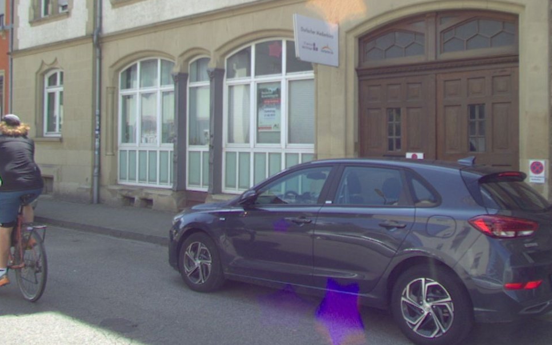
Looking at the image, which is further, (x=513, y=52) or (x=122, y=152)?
(x=122, y=152)

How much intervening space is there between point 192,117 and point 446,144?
6116 millimetres

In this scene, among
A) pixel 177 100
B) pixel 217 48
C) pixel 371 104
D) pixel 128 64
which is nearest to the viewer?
pixel 371 104

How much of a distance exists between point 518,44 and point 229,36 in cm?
557

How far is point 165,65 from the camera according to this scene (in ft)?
44.6

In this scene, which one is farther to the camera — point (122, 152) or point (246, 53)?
point (122, 152)

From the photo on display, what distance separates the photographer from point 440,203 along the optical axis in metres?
4.49

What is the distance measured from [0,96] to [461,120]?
50.8 ft

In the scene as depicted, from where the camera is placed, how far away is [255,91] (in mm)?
11273

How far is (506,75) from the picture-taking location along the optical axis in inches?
318

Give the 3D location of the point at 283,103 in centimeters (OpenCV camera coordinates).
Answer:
(14, -128, 1078)

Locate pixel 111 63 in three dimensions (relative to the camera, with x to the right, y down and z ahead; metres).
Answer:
(-4.10, -2.64, 14.02)

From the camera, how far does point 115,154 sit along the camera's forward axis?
47.1ft

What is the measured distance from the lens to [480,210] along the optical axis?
173 inches

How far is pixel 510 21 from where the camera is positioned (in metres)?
8.02

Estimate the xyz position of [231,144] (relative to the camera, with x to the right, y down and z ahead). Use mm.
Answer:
(-923, -589, 11883)

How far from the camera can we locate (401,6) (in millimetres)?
8761

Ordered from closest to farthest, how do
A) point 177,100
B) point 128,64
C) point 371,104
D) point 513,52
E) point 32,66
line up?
point 513,52
point 371,104
point 177,100
point 128,64
point 32,66

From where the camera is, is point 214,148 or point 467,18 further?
point 214,148

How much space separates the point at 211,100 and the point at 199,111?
1.21 metres

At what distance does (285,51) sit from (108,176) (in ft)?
18.4

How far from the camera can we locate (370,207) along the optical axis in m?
4.85

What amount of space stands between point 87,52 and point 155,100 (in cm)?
230
